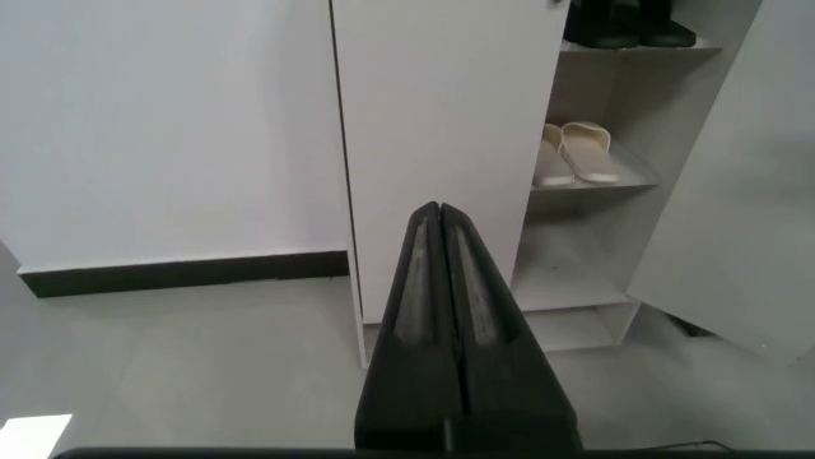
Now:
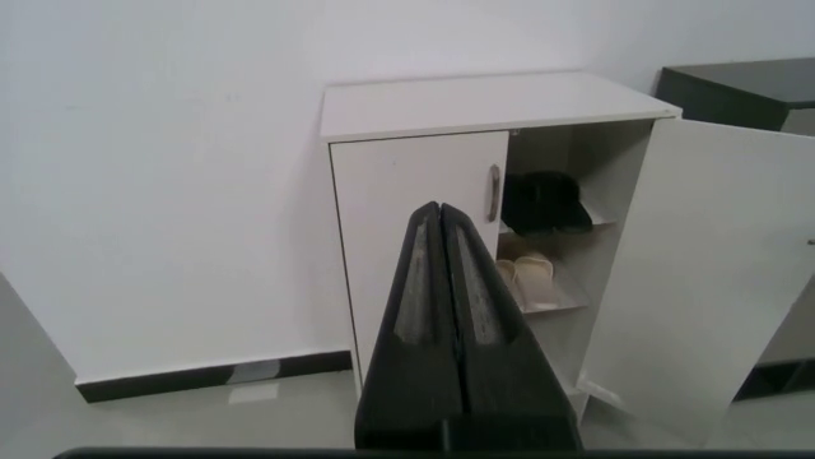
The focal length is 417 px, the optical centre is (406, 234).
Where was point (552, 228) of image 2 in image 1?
[636, 41]
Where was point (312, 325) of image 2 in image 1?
[303, 216]
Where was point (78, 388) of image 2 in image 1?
[23, 278]
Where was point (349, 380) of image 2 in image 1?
[345, 288]
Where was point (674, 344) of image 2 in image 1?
[782, 223]
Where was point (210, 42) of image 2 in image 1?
out of view
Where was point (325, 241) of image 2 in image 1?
[320, 95]
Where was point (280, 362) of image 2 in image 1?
[265, 261]
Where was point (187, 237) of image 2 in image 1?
[142, 77]
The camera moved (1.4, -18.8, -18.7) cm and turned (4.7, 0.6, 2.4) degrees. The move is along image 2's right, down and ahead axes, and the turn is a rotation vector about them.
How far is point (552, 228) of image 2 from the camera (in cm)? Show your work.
Same point in image 1: (636, 41)
Lens distortion: small
With the camera's turn undone = (636, 41) rotated by (-4.7, -0.6, -2.4) degrees = (615, 73)
Parallax in y = 73 - 228 = -155 px
Pixels from centre = 73 - 234 = -161 px
Depth = (focal length * move down - pixels from centre * move ahead) / parallax = (417 * (-18.8) - (-161) * (-18.7)) / (-155) = (-7839.6 - 3010.7) / (-155) = -10850.3 / (-155) = 70.0 cm
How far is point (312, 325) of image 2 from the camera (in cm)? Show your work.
Same point in image 1: (303, 216)
Lens distortion: small
With the camera's turn undone = (303, 216) rotated by (-4.7, -0.6, -2.4) degrees = (298, 255)
Parallax in y = 255 - 325 = -70 px
Pixels from centre = 255 - 234 = 21 px
Depth = (focal length * move down - pixels from centre * move ahead) / parallax = (417 * (-18.8) - 21 * (-18.7)) / (-70) = (-7839.6 - (-392.7)) / (-70) = -7446.9 / (-70) = 106.4 cm
